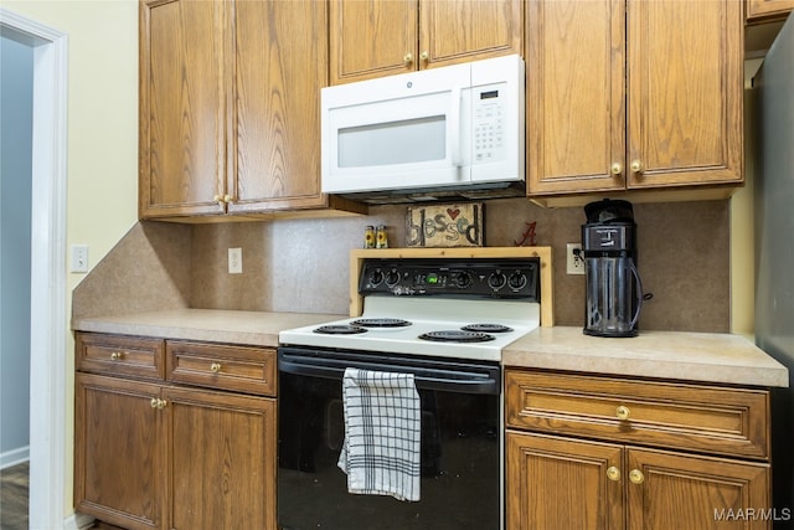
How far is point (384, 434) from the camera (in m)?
1.463
